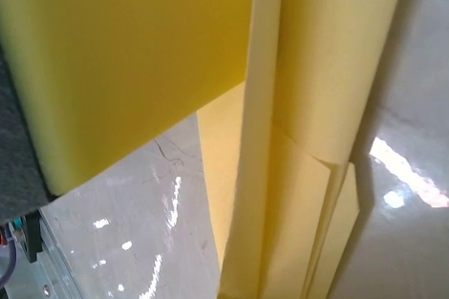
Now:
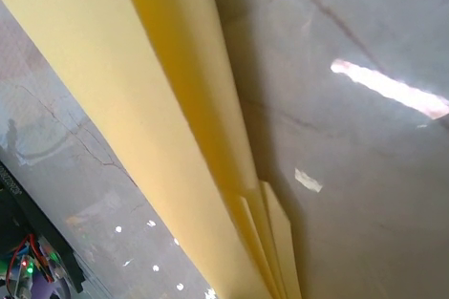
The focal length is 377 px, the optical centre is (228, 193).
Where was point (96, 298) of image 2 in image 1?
[49, 272]
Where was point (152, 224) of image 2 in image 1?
[164, 198]
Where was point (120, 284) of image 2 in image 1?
[89, 259]
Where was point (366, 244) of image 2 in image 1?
[424, 246]
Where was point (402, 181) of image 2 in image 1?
out of view
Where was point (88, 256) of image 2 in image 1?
[59, 225]
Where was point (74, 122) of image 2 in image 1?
hidden
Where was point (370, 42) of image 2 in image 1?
out of view
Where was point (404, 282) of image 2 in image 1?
out of view
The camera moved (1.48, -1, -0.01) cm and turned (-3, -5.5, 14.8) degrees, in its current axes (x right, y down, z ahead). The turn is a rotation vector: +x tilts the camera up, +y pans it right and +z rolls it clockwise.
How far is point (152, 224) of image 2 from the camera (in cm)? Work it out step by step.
Match in image 1: (164, 198)
Lens distortion: small
Without the rotation = (164, 198) rotated by (3, 5.5, -14.8) degrees = (201, 190)
Disparity in x = 201 − 152 = 49 px
Pixels from centre = 201 − 228 = -27 px
Depth = (focal length × move right − pixels from centre × move ahead) / disparity = (377 × 1.48 − (-27) × (-0.01)) / 49 = (557.96 − 0.27) / 49 = 557.69 / 49 = 11.4 cm
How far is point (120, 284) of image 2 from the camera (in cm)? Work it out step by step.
Match in image 1: (89, 259)
Lens distortion: small
Without the rotation = (89, 259) rotated by (3, 5.5, -14.8) degrees = (148, 265)
Disparity in x = 148 − 120 = 28 px
Pixels from centre = 148 − 228 = -80 px
Depth = (focal length × move right − pixels from centre × move ahead) / disparity = (377 × 1.48 − (-80) × (-0.01)) / 28 = (557.96 − 0.8) / 28 = 557.16 / 28 = 19.9 cm
